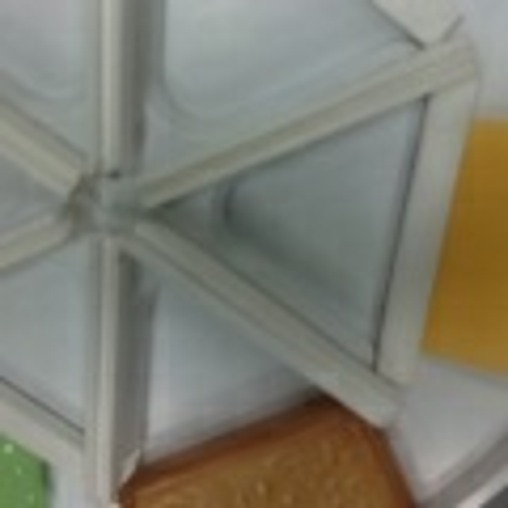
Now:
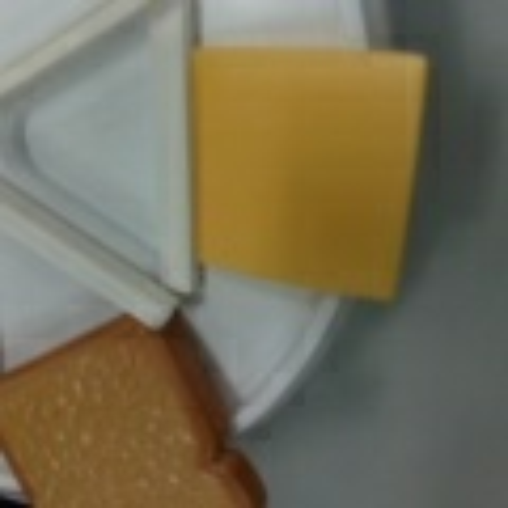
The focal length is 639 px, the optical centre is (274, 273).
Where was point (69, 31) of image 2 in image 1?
[357, 106]
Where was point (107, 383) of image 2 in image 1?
[301, 482]
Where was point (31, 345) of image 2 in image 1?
[190, 430]
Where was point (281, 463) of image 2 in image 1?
out of view
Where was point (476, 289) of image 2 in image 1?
out of view
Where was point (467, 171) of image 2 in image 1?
out of view
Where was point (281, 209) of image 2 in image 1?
out of view
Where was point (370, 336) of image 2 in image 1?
hidden
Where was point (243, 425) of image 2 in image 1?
out of view
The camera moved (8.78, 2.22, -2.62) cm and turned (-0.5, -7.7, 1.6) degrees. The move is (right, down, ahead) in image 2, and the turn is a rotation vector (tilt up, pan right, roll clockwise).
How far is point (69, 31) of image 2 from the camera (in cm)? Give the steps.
Same point in image 1: (357, 106)
Lens distortion: small
Corrected for the turn = (357, 106) rotated by (0.5, 7.7, -1.6) degrees = (442, 92)
Shift in x = 442 - 69 = 373 px
Pixels from centre = 442 - 274 = 168 px
Depth = (focal length * move right - pixels from centre * move ahead) / shift = (639 * 8.78 - 168 * (-2.62)) / 373 = (5610.42 - (-440.16)) / 373 = 6050.58 / 373 = 16.2 cm
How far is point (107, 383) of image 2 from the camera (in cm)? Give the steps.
Same point in image 1: (301, 482)
Lens distortion: small
Corrected for the turn = (301, 482) rotated by (0.5, 7.7, -1.6) degrees = (394, 477)
Shift in x = 394 - 107 = 287 px
Pixels from centre = 394 - 274 = 120 px
Depth = (focal length * move right - pixels from centre * move ahead) / shift = (639 * 8.78 - 120 * (-2.62)) / 287 = (5610.42 - (-314.4)) / 287 = 5924.82 / 287 = 20.6 cm
